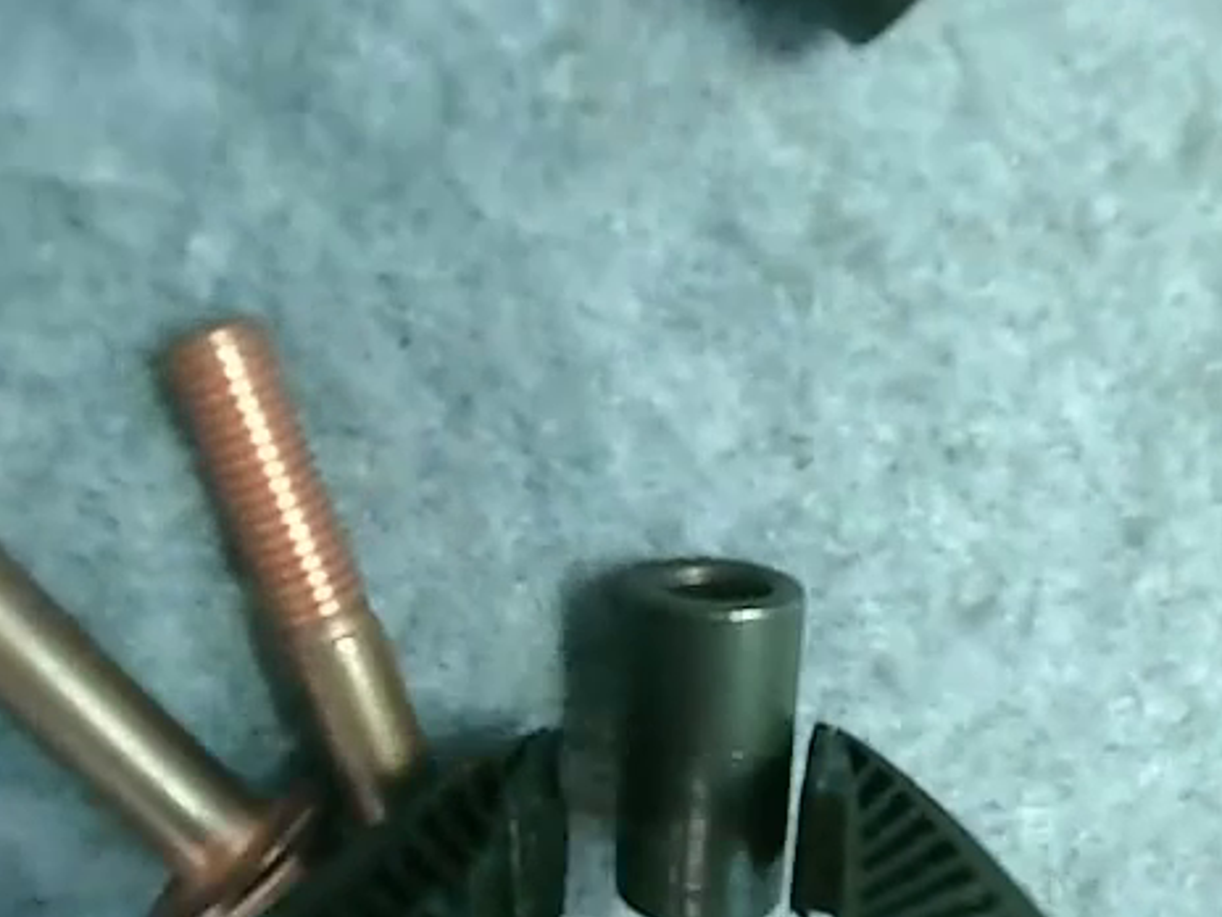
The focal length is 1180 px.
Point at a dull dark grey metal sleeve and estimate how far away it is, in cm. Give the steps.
Pixel: (712, 625)
Endpoints: (622, 744), (791, 744)
Size in the image = 791 - 622 = 169 px
Real size ≈ 1.6 cm
Depth = focal length * real size / size in the image = 1180 * 1.6 / 169 = 11.2 cm
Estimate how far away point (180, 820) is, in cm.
10.7
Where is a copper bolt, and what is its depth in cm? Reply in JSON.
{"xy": [225, 841], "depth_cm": 10.8}
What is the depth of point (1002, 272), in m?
0.121
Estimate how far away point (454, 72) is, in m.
0.104
